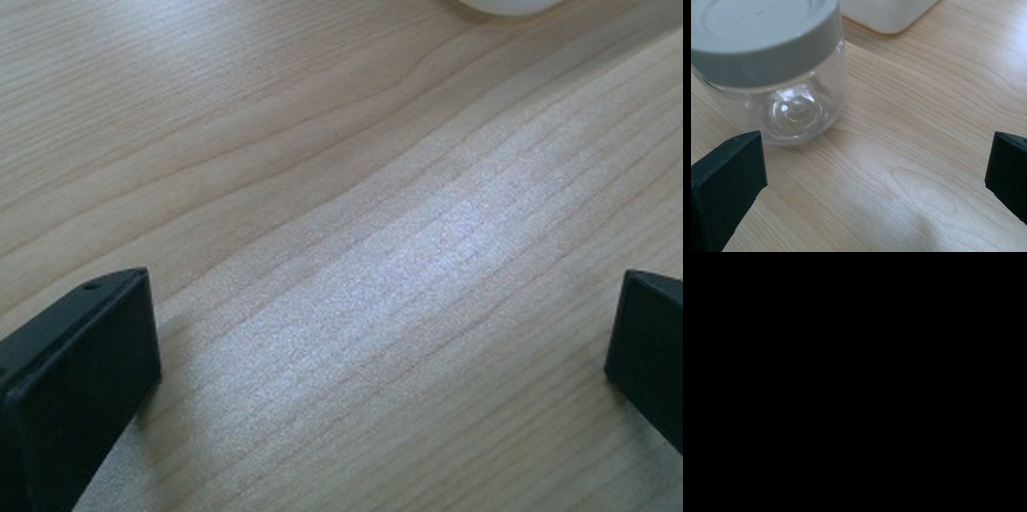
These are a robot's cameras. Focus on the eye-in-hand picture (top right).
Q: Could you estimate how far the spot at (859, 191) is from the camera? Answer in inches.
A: 5.6 in
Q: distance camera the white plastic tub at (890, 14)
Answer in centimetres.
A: 19.6 cm
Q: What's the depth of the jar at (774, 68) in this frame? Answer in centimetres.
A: 9.0 cm
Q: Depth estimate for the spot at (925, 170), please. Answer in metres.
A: 0.150 m
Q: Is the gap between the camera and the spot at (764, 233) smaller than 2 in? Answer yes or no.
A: no
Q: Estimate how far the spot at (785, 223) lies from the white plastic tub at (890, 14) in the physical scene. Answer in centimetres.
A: 18.0 cm
